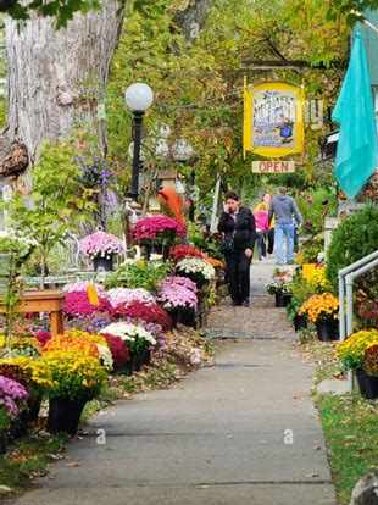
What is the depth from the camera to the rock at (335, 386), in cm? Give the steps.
Edge pixels: (316, 386), (349, 387)
Real span across the view ~ 32.2 cm
Span in the image = sqrt((349 - 316)**2 + (387 - 386)**2) = 33 px
Focal length ~ 1190 px
Distance from the camera = focal length * real span / span in the image = 1190 * 32.2 / 33 = 1161.2 cm
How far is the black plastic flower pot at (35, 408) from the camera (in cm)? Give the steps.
Edge pixels: (37, 392), (30, 422)
Real span across the view ~ 22.9 cm
Span in the image = sqrt((37 - 30)**2 + (422 - 392)**2) = 31 px
Distance from the camera = focal length * real span / span in the image = 1190 * 22.9 / 31 = 879.1 cm
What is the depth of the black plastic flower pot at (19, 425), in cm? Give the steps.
Edge pixels: (29, 414), (10, 438)
Real span across the view ~ 22.0 cm
Span in the image = sqrt((29 - 10)**2 + (438 - 414)**2) = 31 px
Distance from the camera = focal length * real span / span in the image = 1190 * 22.0 / 31 = 844.5 cm
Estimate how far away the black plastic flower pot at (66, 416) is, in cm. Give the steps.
Edge pixels: (47, 416), (81, 416)
Real span across the view ~ 26.6 cm
Span in the image = 81 - 47 = 34 px
Distance from the camera = focal length * real span / span in the image = 1190 * 26.6 / 34 = 931.0 cm
